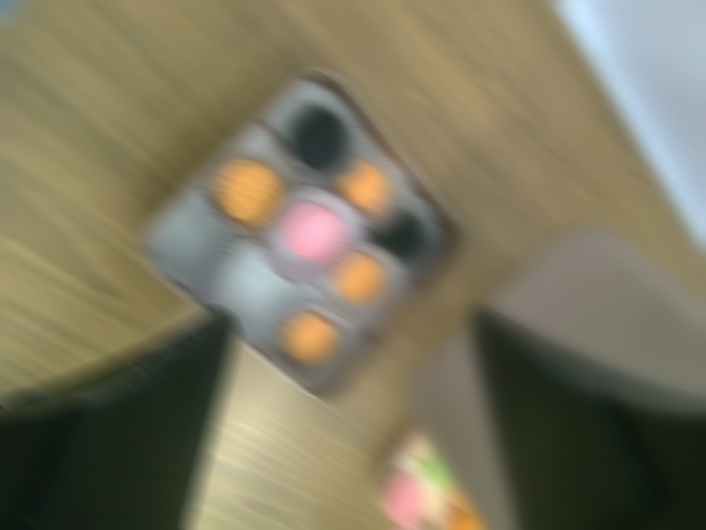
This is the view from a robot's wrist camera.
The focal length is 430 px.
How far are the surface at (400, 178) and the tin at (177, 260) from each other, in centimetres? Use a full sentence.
The distance from the surface at (400, 178) to the tin at (177, 260) is 20.0 cm.
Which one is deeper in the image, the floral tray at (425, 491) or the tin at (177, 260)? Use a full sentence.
Between the tin at (177, 260) and the floral tray at (425, 491), the one lying at greater depth is the floral tray.
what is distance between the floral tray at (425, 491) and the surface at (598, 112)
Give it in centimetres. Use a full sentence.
distance from the floral tray at (425, 491) to the surface at (598, 112) is roughly 46.3 cm
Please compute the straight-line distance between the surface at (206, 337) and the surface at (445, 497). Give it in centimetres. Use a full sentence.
The surface at (206, 337) and the surface at (445, 497) are 42.3 cm apart.
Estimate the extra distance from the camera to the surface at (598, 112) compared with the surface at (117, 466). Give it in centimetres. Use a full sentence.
The difference in camera distance, the surface at (598, 112) minus the surface at (117, 466), is 41.4 cm.
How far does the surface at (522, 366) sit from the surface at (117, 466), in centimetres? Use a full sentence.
Going straight from the surface at (117, 466) to the surface at (522, 366) covers 9.1 cm.
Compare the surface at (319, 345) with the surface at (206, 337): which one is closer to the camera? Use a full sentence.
Between the surface at (319, 345) and the surface at (206, 337), the one more in the foreground is the surface at (206, 337).
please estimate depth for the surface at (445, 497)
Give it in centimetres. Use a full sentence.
Judging by eye, the surface at (445, 497) is 45.5 cm from the camera.
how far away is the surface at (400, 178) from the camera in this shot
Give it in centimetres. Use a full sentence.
The depth of the surface at (400, 178) is 38.5 cm.
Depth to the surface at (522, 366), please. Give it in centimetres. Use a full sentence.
The camera is separated from the surface at (522, 366) by 10.7 cm.
